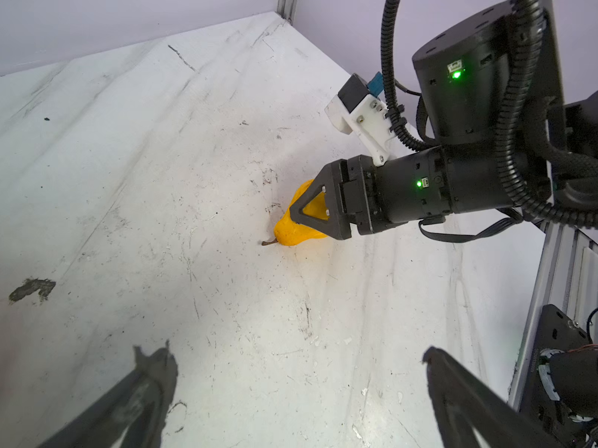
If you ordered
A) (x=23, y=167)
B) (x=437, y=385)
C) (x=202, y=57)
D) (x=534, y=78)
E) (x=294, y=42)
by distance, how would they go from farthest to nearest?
(x=294, y=42) → (x=202, y=57) → (x=23, y=167) → (x=534, y=78) → (x=437, y=385)

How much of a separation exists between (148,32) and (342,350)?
558 millimetres

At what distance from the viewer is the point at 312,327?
10.87 inches

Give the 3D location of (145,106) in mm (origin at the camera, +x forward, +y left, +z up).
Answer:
(370, 223, 161)

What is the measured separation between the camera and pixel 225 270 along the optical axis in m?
0.283

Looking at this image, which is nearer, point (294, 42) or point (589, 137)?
point (589, 137)

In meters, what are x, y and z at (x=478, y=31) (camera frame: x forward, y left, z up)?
(0.129, -0.095, 0.095)

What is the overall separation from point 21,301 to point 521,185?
1.307ft

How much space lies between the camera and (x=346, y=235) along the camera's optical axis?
23.6 centimetres

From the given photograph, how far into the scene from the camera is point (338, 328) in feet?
0.926

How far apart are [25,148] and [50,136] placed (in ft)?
0.091

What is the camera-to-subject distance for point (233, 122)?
0.396m

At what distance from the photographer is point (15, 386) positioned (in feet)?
0.671

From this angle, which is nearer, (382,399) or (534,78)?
(534,78)

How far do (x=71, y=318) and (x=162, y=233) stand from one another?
0.103 metres

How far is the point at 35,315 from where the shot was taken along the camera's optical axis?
0.228m

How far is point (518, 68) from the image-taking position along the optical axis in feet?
0.409

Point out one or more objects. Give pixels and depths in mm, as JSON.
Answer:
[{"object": "yellow pear", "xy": [289, 235], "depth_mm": 297}]
